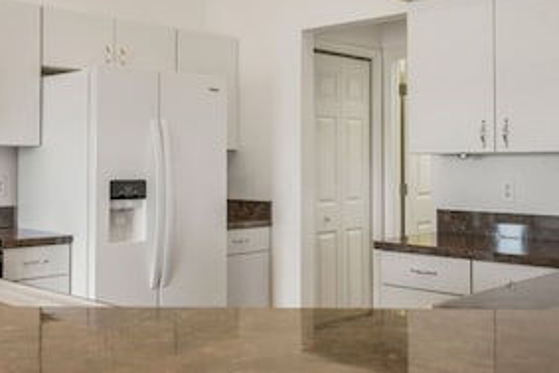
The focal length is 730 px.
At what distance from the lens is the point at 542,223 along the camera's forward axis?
3658mm

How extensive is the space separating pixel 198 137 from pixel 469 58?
153 cm

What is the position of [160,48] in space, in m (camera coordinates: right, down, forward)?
(-0.73, -0.86, 4.46)

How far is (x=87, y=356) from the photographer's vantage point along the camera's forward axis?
0.72 m

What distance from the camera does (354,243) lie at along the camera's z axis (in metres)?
5.08

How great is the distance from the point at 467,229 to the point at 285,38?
1.70 meters

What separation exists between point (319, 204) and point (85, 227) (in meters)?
1.68

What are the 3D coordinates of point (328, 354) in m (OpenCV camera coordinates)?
(0.05, 0.17, 0.73)

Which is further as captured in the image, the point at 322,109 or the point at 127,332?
the point at 322,109

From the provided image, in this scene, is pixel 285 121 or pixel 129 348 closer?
pixel 129 348

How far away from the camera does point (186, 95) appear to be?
4.07 m

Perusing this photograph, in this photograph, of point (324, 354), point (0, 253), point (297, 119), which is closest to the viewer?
point (324, 354)

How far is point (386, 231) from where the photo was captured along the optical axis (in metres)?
5.25

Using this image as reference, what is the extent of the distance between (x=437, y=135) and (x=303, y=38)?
1.32m

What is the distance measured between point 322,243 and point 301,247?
0.22 meters

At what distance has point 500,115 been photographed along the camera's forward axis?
3.44m

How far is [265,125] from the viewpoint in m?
4.82

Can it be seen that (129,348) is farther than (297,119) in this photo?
No

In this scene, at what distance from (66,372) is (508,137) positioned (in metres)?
3.05

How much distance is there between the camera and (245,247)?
464 centimetres

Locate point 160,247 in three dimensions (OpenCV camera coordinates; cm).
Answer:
(-63, 32, 387)

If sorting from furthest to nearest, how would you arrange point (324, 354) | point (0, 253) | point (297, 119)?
point (297, 119) > point (0, 253) > point (324, 354)

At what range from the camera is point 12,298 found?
6.53 ft
